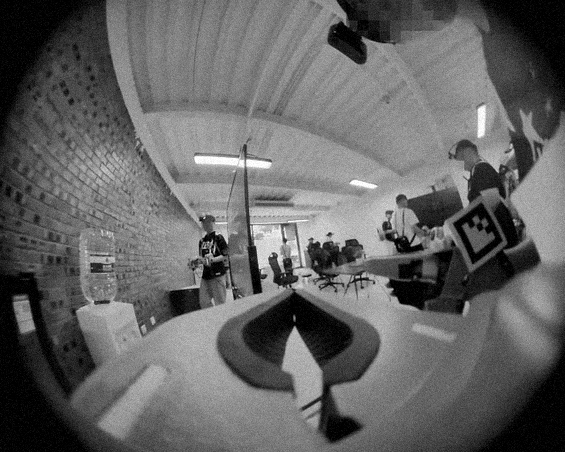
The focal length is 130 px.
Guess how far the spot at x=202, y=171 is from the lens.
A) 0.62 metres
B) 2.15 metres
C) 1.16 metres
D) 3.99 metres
B) 2.15 metres
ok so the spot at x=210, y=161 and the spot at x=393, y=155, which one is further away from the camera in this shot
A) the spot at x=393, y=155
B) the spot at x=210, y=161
A) the spot at x=393, y=155
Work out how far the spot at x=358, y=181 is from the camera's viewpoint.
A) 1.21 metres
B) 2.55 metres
B) 2.55 metres
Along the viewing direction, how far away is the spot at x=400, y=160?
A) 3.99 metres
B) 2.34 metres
B) 2.34 metres
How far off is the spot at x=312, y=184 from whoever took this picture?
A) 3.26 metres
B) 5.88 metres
A) 3.26 metres
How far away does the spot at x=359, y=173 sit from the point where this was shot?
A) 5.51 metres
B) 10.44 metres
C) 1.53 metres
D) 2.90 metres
D) 2.90 metres
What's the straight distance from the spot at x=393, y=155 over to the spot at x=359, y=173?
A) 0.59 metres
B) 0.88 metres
B) 0.88 metres
